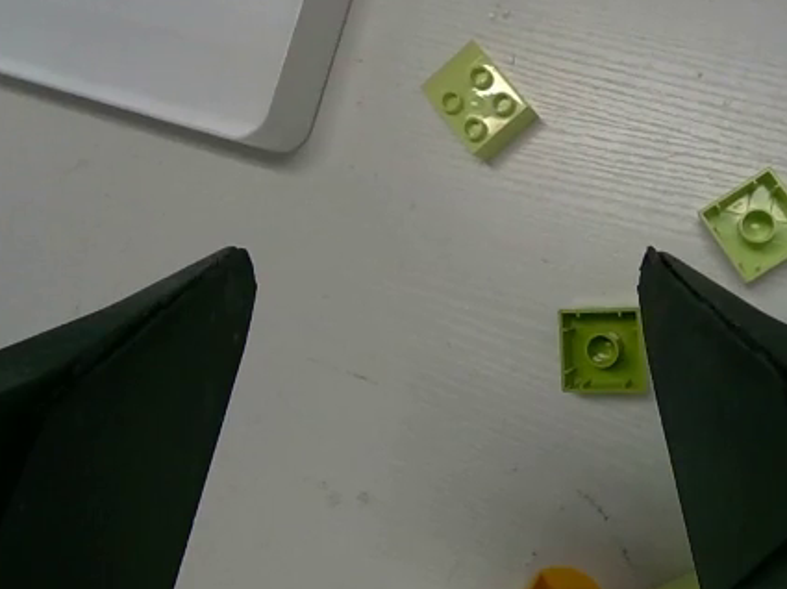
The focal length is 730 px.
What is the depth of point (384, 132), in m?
0.344
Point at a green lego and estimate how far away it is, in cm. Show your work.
Position in the image: (758, 223)
Endpoints: (735, 190), (784, 260)
Span in pixels = √((784 − 735)² + (260 − 190)²) = 85 px
True span ≈ 3.1 cm
Distance from the camera = focal length × true span / span in pixels = 730 × 3.1 / 85 = 26.6 cm
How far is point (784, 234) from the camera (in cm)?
26.8
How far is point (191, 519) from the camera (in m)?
0.117
